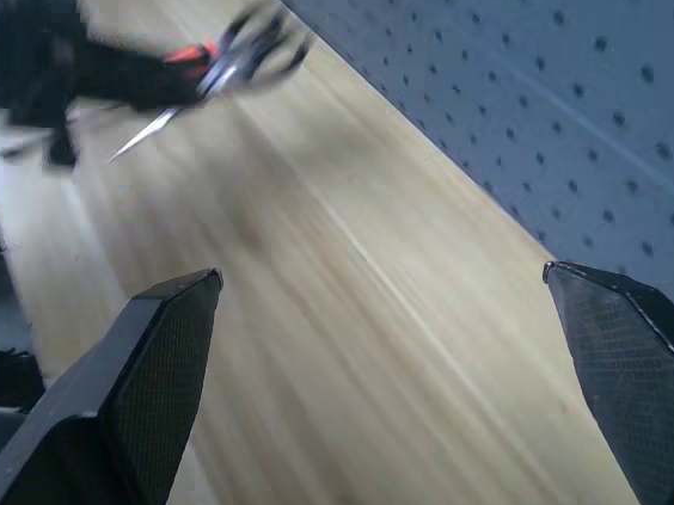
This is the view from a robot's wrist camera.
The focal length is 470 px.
<question>Which is further off, the point at (514, 454) or the point at (145, 235)? Tell me briefly.</question>
<answer>Probably the point at (145, 235).</answer>
<question>How far is the point at (607, 227) located from the point at (145, 235)? Tell me briefly.</question>
<answer>It comes to 27.4 cm.</answer>
<question>Give me the range from the camera to the point at (481, 361). Tell me briefly.</question>
<answer>About 25.8 cm.</answer>
<question>What's the difference between how far the point at (13, 170) is and how far the point at (20, 108) is from the camera? Tell me briefly.</question>
<answer>Looks like 13.2 cm.</answer>
<question>the depth at the point at (429, 324)? Tell me briefly.</question>
<answer>Looks like 27.0 cm.</answer>
<question>What distance separates the point at (607, 227) from the camera? Tell me briefly.</question>
<answer>Roughly 24.6 cm from the viewpoint.</answer>
